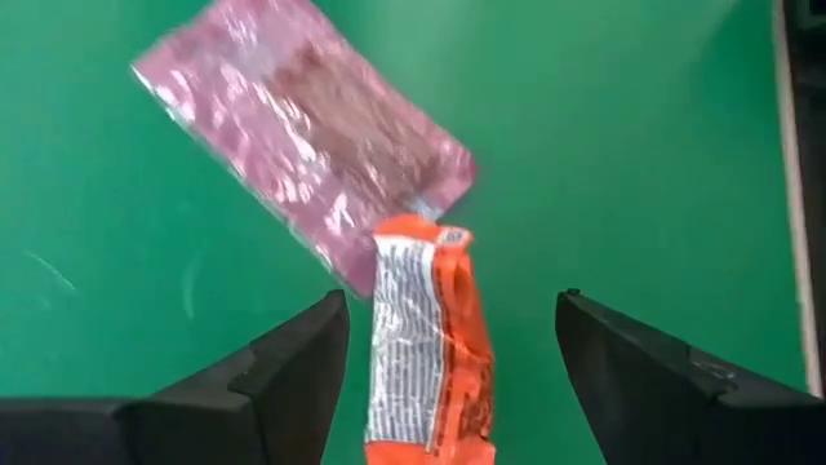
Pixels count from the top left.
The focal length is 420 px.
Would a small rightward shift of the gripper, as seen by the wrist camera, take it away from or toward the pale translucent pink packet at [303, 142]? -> Away from.
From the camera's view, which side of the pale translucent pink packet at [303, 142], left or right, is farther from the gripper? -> Left.
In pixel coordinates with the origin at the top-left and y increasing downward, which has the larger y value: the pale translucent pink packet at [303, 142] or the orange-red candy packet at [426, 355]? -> The orange-red candy packet.
